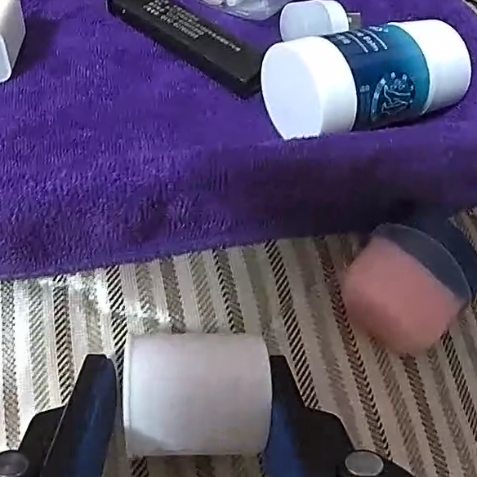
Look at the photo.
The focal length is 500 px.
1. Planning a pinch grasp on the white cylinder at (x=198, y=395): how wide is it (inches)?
1.2in
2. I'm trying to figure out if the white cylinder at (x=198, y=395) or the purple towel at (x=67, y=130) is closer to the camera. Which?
the white cylinder
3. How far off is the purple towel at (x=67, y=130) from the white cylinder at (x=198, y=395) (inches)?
4.2in
